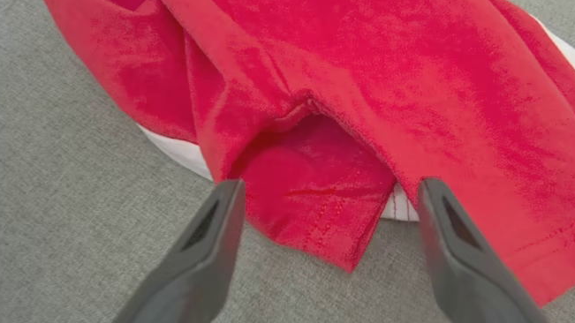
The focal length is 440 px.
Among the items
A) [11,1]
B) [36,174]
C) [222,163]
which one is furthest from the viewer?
[11,1]

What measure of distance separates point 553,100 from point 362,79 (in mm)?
72

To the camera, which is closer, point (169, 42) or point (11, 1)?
point (169, 42)

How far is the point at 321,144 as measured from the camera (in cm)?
15.6

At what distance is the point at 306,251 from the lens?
15.6 cm

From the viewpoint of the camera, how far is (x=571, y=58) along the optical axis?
19.1 centimetres

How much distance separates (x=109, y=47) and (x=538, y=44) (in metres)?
0.175

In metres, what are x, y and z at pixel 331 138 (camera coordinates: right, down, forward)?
(0.016, -0.008, 0.157)

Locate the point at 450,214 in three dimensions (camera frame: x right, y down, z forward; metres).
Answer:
(0.036, 0.012, 0.092)

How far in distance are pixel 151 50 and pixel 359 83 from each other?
0.079 meters

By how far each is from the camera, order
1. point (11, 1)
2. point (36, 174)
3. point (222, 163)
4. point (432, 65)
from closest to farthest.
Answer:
point (222, 163) < point (432, 65) < point (36, 174) < point (11, 1)

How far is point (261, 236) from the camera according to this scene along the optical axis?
0.542 ft

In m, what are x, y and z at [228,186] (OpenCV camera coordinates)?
(-0.014, 0.006, 0.105)

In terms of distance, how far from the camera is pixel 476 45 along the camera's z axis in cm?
15.8

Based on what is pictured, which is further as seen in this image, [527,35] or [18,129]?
[18,129]

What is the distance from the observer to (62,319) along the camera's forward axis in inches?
6.32

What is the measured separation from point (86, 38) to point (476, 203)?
0.512 feet

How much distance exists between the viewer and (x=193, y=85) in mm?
159

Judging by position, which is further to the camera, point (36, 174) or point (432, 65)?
point (36, 174)

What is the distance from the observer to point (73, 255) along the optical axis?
0.171 m

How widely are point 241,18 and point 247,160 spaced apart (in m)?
0.070

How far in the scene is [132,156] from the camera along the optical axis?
0.188 meters
